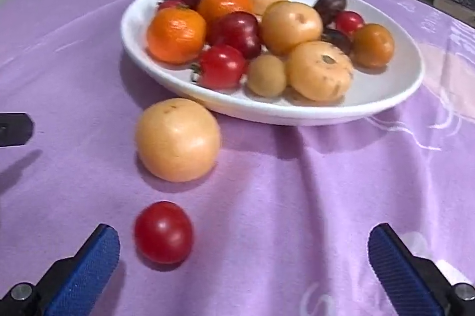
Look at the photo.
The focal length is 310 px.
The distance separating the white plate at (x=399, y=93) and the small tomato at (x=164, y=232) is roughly 16.4 cm.
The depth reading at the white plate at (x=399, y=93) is 18.3 cm.
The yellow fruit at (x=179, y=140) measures 4.5 cm across.
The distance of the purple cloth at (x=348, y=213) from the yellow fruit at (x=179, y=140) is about 9.9 cm.
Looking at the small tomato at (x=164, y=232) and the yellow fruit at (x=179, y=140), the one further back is the yellow fruit.
